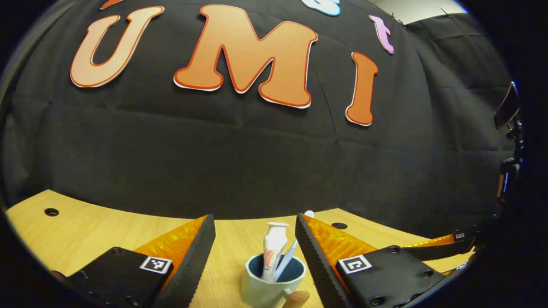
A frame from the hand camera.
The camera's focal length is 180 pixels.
Is point (365, 114) or point (134, 240) the nearer one?
Answer: Point (134, 240).
point (108, 93) or point (356, 150) nearer to camera
Answer: Point (108, 93).
How far is point (171, 44) from where the picture was taken?
Answer: 335 mm.
Checking: how far is point (365, 114) from point (108, 93)?
Answer: 919 mm.
